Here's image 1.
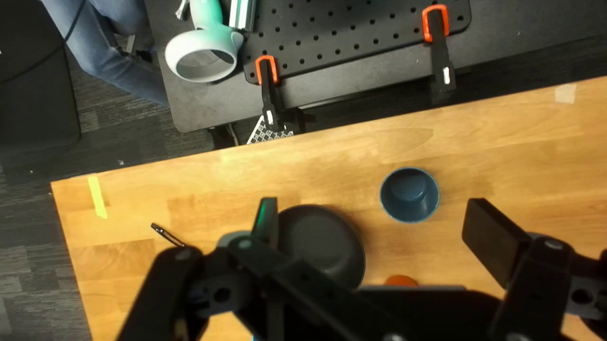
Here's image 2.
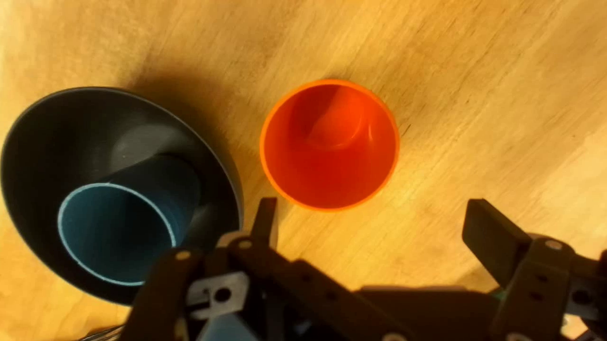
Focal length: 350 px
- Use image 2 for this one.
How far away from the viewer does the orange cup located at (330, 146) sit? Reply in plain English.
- The camera is 10.9 in from the orange cup located at (330, 146).
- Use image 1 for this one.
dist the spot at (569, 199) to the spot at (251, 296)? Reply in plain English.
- Looks like 21.0 in.
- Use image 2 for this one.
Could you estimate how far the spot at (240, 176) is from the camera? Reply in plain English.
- The depth is 11.7 in.
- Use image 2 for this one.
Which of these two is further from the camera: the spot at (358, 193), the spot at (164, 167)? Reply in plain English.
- the spot at (164, 167)
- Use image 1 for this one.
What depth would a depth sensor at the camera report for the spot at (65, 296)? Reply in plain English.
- It's roughly 72.2 in from the lens.
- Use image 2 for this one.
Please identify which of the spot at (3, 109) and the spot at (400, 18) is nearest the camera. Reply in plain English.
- Looks like the spot at (400, 18).
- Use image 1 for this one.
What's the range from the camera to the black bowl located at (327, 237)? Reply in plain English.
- I'd say 23.2 in.
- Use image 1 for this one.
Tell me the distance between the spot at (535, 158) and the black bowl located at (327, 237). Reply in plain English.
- Best guess: 13.0 in.
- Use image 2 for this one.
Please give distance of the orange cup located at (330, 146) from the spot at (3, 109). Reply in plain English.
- Just about 10.8 in.
